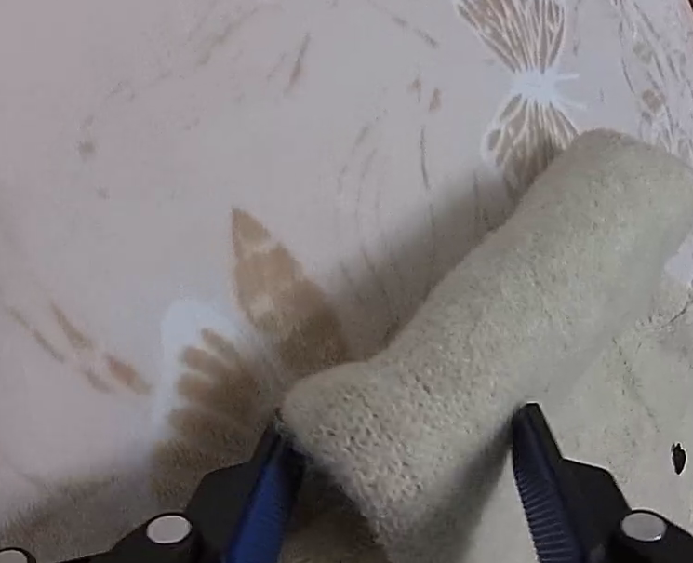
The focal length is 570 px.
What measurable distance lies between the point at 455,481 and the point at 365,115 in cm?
10.5

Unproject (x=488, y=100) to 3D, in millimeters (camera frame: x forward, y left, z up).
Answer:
(206, -53, 69)

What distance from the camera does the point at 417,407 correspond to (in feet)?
0.38

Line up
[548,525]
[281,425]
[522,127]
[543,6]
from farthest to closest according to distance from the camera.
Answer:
[543,6] → [522,127] → [281,425] → [548,525]

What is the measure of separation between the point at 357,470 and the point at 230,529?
0.111ft

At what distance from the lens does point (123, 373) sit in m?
0.11

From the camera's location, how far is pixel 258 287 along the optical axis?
0.14 m

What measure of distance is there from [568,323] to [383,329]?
5.1 centimetres

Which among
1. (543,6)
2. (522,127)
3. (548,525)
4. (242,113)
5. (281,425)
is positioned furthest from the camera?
(543,6)

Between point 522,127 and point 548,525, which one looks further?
point 522,127

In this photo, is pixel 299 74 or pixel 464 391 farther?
pixel 299 74

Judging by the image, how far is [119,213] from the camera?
4.55 inches

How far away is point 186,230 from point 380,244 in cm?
5.9

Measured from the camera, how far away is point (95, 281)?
111mm

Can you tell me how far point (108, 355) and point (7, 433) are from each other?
0.03 m

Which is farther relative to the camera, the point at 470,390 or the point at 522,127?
the point at 522,127

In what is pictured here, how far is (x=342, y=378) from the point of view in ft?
0.38

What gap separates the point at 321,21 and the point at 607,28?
23.7 centimetres

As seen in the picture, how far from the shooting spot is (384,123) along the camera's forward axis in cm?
16.9

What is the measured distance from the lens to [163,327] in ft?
0.39

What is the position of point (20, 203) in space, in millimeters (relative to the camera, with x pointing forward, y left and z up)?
(102, 66, 15)

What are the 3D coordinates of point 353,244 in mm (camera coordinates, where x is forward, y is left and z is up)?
(156, -2, 10)

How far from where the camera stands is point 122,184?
11.6cm
